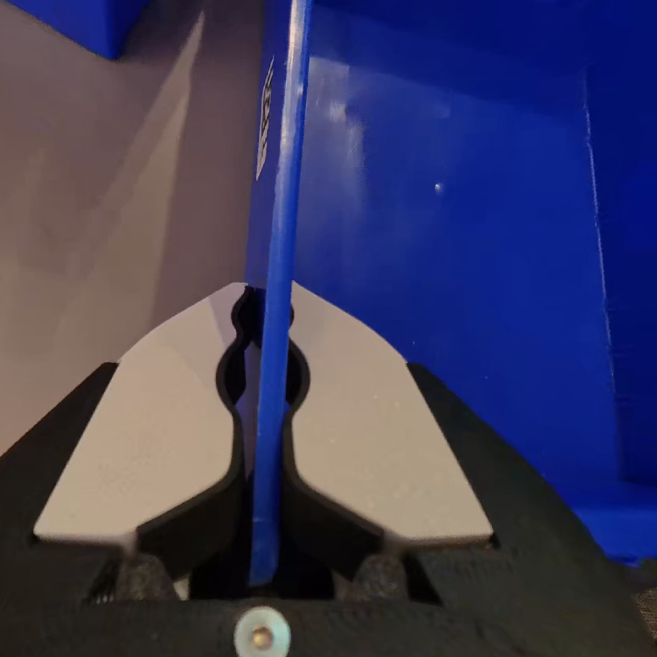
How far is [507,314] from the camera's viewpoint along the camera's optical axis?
23.2cm

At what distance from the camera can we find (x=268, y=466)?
96mm

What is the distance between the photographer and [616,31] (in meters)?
0.25

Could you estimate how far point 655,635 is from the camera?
1.10m

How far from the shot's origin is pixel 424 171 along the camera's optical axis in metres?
0.23

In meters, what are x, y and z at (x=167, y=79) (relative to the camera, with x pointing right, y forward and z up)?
(-0.074, 0.195, 0.112)

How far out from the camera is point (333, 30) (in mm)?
218

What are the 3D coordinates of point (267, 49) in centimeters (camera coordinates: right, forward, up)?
(-2.4, 16.6, 10.3)

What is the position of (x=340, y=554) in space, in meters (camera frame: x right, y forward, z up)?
(0.001, 0.071, -0.034)

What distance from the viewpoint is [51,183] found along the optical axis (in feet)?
0.57

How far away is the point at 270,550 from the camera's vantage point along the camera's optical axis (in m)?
0.10

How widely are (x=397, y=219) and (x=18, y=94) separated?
0.561 feet

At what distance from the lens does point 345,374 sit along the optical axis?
0.304 feet

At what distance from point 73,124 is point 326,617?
20.5cm
